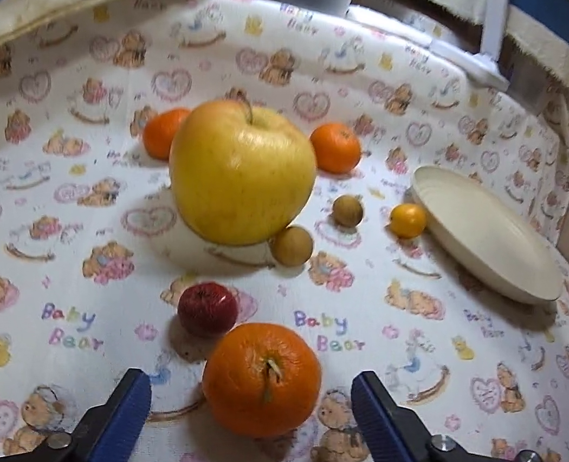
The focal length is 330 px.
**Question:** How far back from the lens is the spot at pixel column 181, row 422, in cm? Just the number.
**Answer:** 11.2

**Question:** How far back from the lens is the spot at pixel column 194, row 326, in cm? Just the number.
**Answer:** 13.6

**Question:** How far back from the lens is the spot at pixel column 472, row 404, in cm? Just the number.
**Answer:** 15.1

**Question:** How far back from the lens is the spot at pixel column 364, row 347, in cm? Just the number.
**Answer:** 16.7

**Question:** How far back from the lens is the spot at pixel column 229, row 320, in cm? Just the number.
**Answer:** 14.0

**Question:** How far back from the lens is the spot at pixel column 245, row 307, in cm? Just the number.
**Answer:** 16.8

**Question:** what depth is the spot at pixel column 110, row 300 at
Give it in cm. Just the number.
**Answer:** 14.9

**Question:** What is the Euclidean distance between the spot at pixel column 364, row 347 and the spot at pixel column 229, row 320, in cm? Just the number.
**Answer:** 7.6

